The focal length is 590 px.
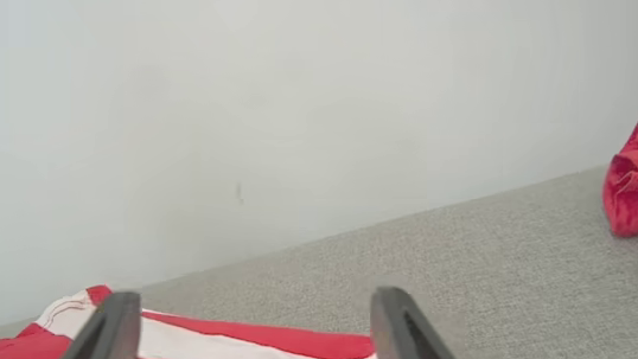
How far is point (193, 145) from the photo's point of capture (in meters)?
0.62

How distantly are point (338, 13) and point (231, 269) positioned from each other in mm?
273

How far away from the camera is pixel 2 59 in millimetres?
597

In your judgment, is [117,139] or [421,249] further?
[117,139]

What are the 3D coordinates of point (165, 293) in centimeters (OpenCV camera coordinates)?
(-11.8, 8.6, 43.4)

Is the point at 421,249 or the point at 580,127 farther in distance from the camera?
the point at 580,127

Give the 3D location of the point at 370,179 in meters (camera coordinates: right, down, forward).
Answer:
(0.054, 0.001, 0.626)

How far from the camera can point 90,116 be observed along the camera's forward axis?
613 millimetres

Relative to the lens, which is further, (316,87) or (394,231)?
(316,87)

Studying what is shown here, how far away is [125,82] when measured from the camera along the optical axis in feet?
1.97

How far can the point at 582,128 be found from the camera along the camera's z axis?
1.983 feet

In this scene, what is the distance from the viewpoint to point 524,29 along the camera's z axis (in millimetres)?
579

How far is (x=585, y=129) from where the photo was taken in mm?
605

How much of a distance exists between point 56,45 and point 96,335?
0.57 metres

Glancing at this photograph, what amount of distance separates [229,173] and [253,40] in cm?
13.5

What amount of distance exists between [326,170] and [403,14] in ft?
0.53

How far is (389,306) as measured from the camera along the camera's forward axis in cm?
10.2

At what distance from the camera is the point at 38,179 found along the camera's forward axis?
636 millimetres

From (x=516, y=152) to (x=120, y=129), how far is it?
1.333ft

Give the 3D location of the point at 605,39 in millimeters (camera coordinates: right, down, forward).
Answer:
(261, -124, 580)

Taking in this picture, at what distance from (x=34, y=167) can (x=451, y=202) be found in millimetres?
452
